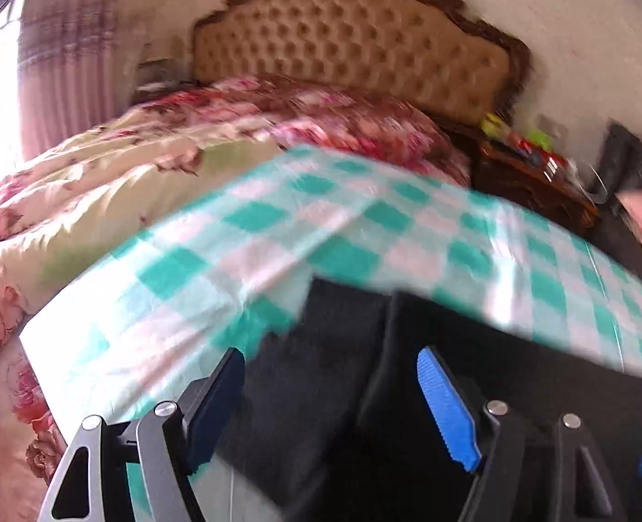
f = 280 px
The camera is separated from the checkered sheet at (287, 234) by 29 cm.
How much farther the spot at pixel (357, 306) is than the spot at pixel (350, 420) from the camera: 6 cm.
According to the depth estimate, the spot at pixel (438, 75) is 105 cm from the camera.
